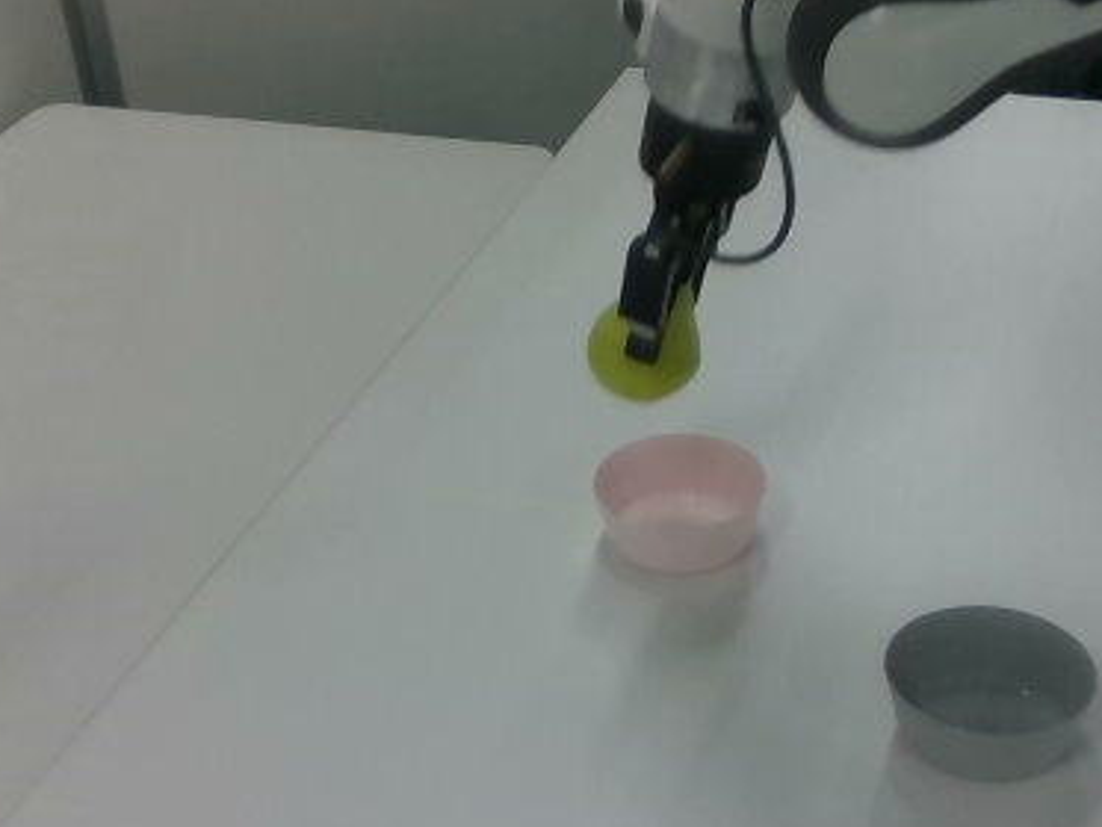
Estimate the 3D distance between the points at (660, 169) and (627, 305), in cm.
8.4
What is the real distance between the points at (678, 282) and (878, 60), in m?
0.253
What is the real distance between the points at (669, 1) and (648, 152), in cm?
9.5
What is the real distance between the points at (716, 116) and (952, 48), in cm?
17.6
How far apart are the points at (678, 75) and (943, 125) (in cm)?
16.9
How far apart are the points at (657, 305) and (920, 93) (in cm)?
24.3
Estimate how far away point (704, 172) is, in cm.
102.3
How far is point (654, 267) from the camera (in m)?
1.038
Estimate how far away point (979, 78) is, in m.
0.851
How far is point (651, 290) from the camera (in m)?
1.053
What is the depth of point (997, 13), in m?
0.832
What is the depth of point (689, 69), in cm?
97.6
